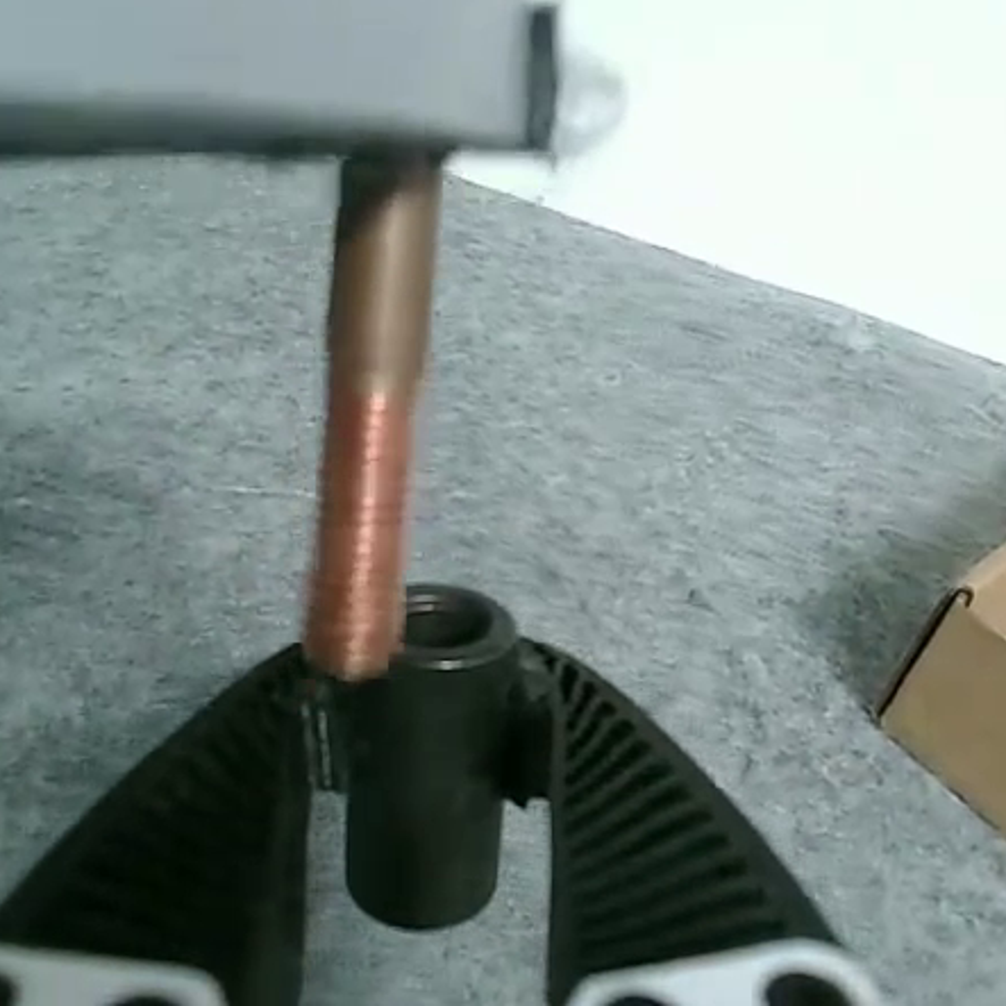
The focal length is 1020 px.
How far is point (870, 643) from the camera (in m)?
0.290
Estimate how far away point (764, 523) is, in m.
0.325
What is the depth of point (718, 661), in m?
0.276
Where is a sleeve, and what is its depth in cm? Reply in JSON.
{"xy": [428, 789], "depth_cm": 11.8}
